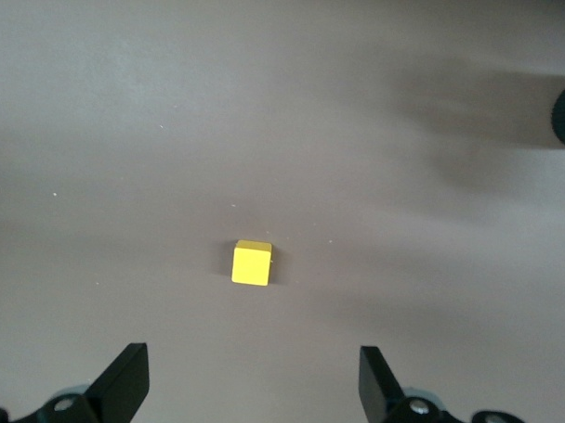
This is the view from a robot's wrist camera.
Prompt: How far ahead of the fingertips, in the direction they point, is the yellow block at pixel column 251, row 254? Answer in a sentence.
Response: The forward offset of the yellow block at pixel column 251, row 254 from the gripper's fingertips along the gripper's pointing direction is 32.2 cm.

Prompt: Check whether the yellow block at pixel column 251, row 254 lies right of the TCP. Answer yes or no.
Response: No

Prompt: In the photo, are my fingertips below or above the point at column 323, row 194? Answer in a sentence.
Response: The fingertips appear below the point at column 323, row 194 in the photo.

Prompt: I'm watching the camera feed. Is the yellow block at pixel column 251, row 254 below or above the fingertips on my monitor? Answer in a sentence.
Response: The yellow block at pixel column 251, row 254 appears above the fingertips in the image.

